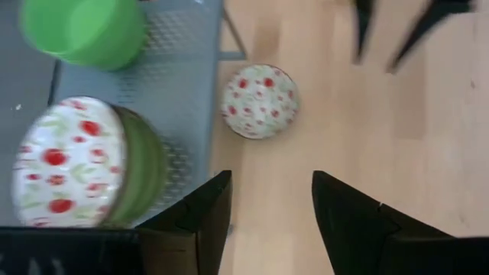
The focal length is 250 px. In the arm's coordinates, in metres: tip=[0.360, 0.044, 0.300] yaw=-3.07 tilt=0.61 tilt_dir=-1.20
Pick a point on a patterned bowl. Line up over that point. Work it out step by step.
Patterned bowl: at (260, 100)
Going straight down, the gripper lands at: (291, 194)
Offset right in the picture ≈ -0.045 m
Offset up in the picture ≈ 0.161 m
Picture right, in the arm's axes = (cos(yaw), sin(yaw)) = (cos(-3.07), sin(-3.07)) = (-0.997, -0.072)
Picture up, in the arm's axes = (-sin(yaw), cos(yaw)) = (0.072, -0.997)
Move = offset right · picture right + offset up · picture up = -0.045 · (-0.997, -0.072) + 0.161 · (0.072, -0.997) = (0.056, -0.157) m
Goal = tip + move = (0.360, 0.044) + (0.056, -0.157) = (0.416, -0.113) m
Length of the move = √(0.056² + (-0.157)²) = 0.167 m
Lined up before the move (within 0.02 m)? 0.167 ≥ 0.02, so no
